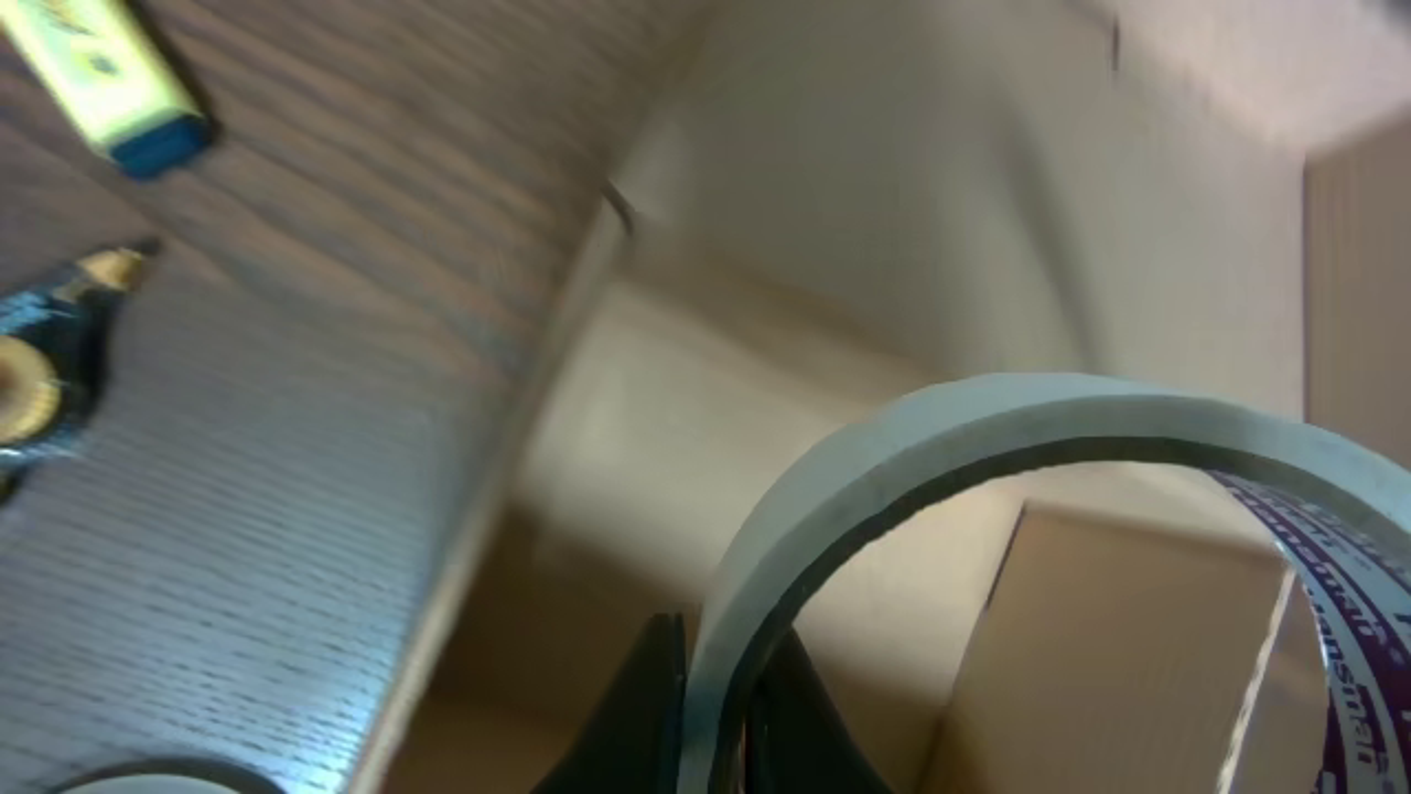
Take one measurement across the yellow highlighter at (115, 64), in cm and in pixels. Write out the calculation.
Actual size ≈ 2.8 cm
Opposite edges: (61, 104), (150, 40)
Size in pixels = √((150 - 61)² + (104 - 40)²) = 110 px
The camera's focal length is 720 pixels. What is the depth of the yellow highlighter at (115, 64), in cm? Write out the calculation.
Depth = focal length × actual size / size in pixels = 720 × 2.8 / 110 = 18.3 cm
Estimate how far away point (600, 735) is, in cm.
6.2
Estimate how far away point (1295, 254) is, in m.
0.209
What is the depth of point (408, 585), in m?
0.216
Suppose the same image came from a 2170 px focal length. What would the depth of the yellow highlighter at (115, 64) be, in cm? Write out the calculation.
Depth = focal length × actual size / size in pixels = 2170 × 2.8 / 110 = 55.2 cm
